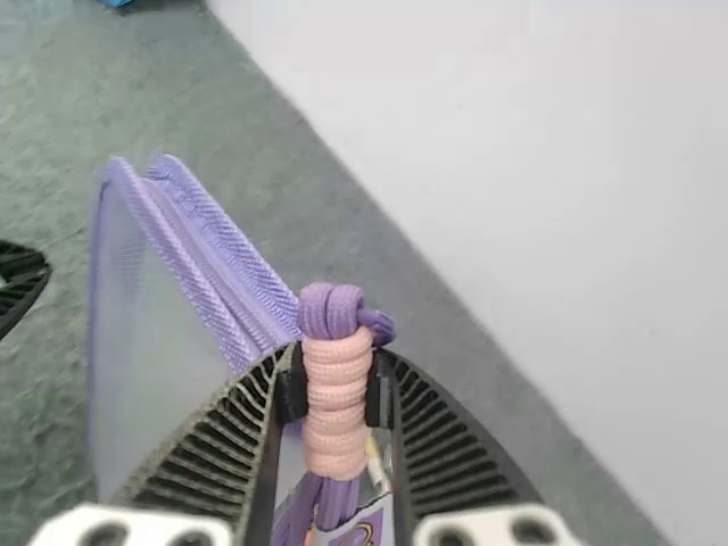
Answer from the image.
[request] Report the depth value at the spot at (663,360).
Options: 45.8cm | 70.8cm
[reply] 45.8cm
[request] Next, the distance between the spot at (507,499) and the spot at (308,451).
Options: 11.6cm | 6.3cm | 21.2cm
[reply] 6.3cm
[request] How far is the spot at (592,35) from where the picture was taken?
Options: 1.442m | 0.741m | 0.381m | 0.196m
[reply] 0.381m
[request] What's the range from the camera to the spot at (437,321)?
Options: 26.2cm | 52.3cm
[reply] 52.3cm
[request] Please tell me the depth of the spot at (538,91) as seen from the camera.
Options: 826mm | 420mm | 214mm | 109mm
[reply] 420mm
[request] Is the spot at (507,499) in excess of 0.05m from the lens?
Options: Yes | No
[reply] Yes
